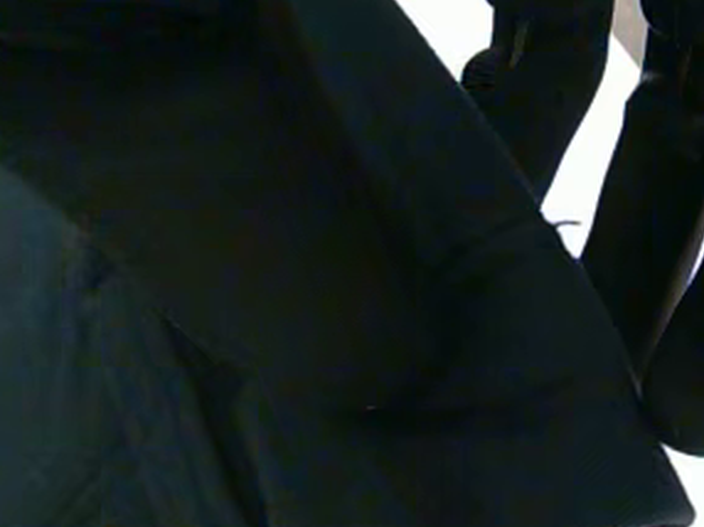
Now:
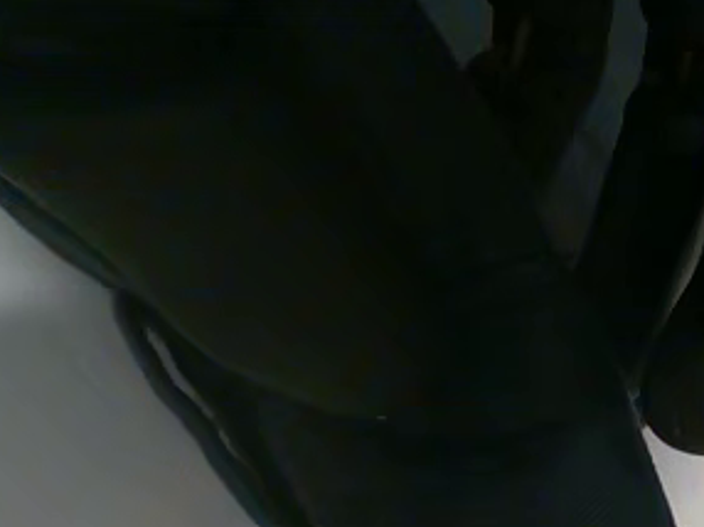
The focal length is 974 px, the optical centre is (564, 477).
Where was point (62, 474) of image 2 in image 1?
out of view
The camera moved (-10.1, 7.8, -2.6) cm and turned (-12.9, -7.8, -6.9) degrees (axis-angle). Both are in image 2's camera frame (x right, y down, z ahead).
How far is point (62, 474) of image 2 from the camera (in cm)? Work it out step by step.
In image 1: out of view, so can't triangulate
Estimated depth: about 14.9 cm
